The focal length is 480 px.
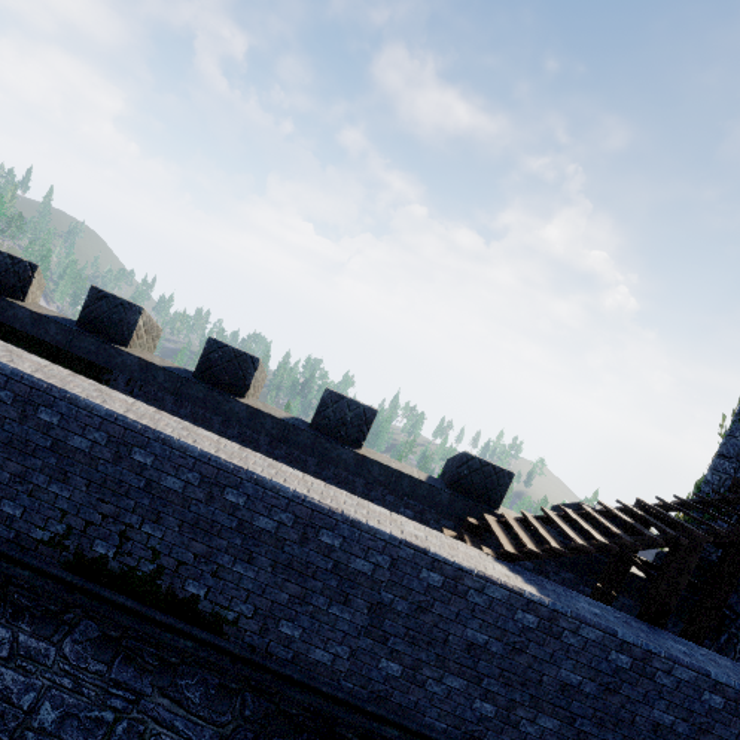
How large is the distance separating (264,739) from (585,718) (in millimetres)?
4963

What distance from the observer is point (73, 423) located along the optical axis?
23.0 ft

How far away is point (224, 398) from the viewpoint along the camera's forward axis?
10969 millimetres

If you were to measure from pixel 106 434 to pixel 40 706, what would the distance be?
480 centimetres

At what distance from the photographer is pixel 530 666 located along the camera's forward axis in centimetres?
696

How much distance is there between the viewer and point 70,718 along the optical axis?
25.2 feet

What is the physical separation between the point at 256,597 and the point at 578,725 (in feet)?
16.9

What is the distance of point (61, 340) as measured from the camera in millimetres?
11028

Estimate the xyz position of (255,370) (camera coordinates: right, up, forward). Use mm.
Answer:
(-2691, -21, 11236)

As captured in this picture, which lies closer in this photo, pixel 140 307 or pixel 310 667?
pixel 310 667

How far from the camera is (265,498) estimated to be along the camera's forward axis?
6966 mm

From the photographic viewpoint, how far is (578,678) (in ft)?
22.8

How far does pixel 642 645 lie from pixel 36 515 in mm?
9140

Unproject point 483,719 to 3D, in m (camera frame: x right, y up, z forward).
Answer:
(1.69, -5.24, 7.01)

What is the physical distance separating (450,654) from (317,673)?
199 cm

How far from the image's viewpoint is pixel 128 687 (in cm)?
765

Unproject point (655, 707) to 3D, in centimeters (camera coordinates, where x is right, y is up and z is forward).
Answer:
(424, -502, 692)

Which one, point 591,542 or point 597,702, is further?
point 591,542

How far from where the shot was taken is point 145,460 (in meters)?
7.00

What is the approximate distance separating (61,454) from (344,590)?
4601 mm

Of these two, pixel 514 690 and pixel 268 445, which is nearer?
pixel 514 690
